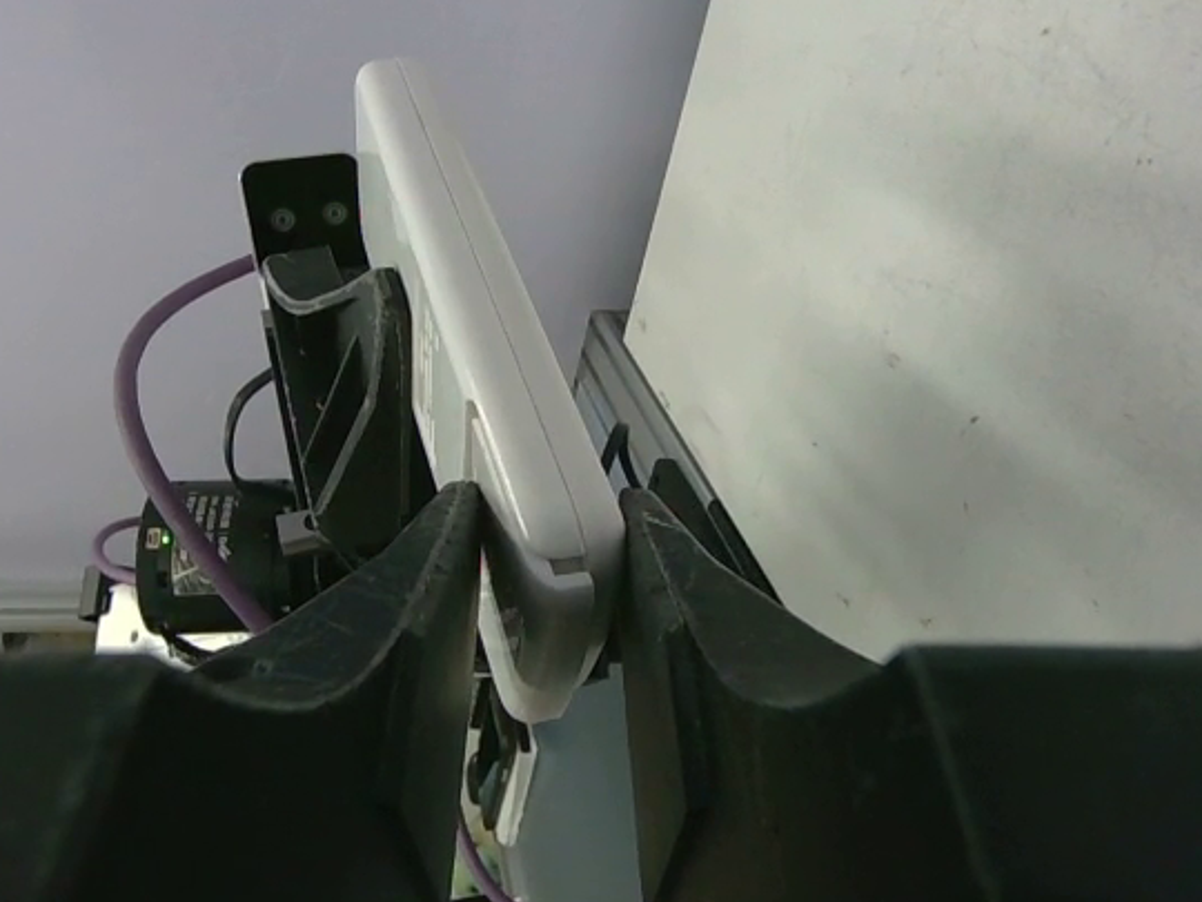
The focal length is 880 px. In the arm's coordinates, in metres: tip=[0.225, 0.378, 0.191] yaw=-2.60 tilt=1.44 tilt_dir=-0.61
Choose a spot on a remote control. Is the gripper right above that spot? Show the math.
Remote control: at (466, 341)
Spot straight below the gripper: right of the image
Offset right in the image ≈ 0.011 m, after correcting for the viewing angle (in raw pixels, the point is left of the landing spot)
Offset up in the image ≈ 0.024 m
Image right, in the arm's axes = (cos(yaw), sin(yaw)) = (cos(-2.60), sin(-2.60)) = (-0.857, -0.516)
Image up, in the arm's axes = (-sin(yaw), cos(yaw)) = (0.516, -0.857)
Move = offset right × image right + offset up × image up = 0.011 × (-0.857, -0.516) + 0.024 × (0.516, -0.857) = (0.003, -0.026) m
New position = tip + move = (0.225, 0.378) + (0.003, -0.026) = (0.228, 0.352) m
Distance to move = √(0.003² + (-0.026)²) = 0.026 m
Lined up (within 0.02 m)? 0.026 ≥ 0.02, so no
